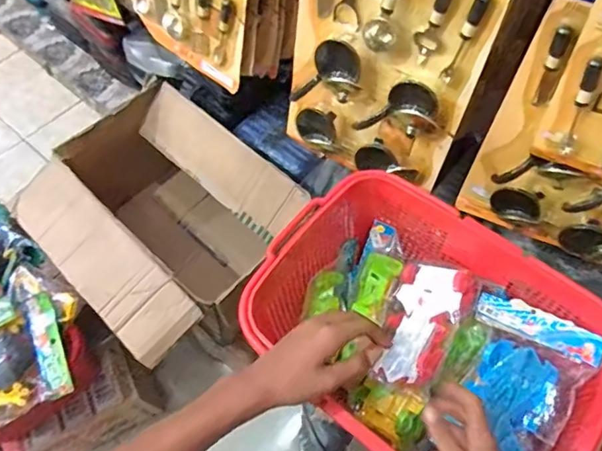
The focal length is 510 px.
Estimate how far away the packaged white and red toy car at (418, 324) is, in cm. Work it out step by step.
Edge pixels: (445, 266), (394, 383)
Physical span ≈ 16.5 cm
Apparent span = √((445 - 394)² + (383 - 266)²) = 128 px
Distance from the camera = focal length · physical span / apparent span = 510 · 16.5 / 128 = 65.7 cm
